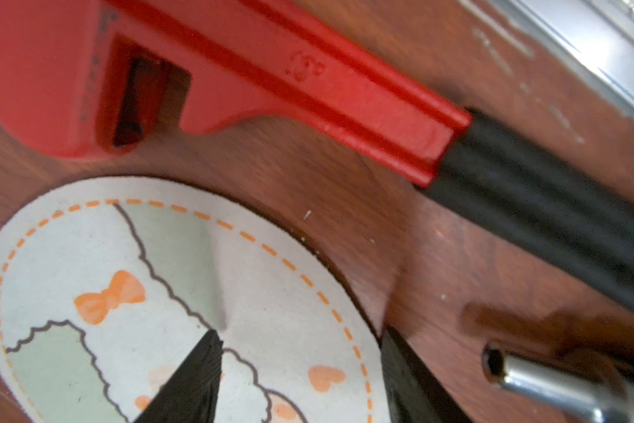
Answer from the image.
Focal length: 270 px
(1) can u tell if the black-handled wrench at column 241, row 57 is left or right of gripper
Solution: Going by the photo, left.
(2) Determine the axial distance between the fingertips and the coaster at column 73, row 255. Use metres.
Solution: Approx. 0.017 m.
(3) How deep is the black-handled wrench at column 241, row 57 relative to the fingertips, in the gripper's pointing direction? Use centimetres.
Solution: 0.7 cm forward.
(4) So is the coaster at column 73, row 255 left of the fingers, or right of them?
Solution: From what I can see, left.
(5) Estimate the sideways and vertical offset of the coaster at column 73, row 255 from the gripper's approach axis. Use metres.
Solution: Shift 0.086 m left and 0.023 m up.
